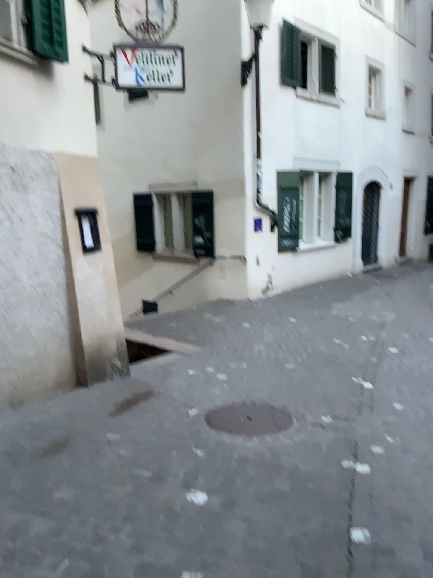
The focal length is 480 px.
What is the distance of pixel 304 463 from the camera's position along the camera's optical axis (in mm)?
3117

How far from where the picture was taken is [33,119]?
397 centimetres

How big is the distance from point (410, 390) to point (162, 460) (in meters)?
2.73

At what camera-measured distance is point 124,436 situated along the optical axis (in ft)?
11.3

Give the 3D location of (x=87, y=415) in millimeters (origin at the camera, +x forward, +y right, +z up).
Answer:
(3812, -1014, -1054)

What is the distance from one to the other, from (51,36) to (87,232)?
1.75 m

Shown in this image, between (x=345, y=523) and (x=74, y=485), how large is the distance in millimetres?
1470

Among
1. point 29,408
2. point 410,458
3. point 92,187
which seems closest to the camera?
point 410,458

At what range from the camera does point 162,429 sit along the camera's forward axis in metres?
3.61

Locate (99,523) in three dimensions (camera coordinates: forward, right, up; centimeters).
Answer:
(231, -56, -116)

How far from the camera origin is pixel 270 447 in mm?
3346

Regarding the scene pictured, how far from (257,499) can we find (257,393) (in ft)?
6.49

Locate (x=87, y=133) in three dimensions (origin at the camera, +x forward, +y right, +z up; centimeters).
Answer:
(492, -131, 153)

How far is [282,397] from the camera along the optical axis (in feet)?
14.6

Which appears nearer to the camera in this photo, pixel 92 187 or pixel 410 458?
pixel 410 458

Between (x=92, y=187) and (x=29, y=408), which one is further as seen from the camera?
(x=92, y=187)

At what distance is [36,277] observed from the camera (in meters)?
4.04

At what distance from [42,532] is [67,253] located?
2.73 metres

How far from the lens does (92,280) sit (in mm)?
4840

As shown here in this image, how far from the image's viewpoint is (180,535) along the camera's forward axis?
2238 millimetres

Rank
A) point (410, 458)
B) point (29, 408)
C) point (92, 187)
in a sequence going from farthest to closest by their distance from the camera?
point (92, 187)
point (29, 408)
point (410, 458)

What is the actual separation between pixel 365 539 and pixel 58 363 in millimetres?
3032
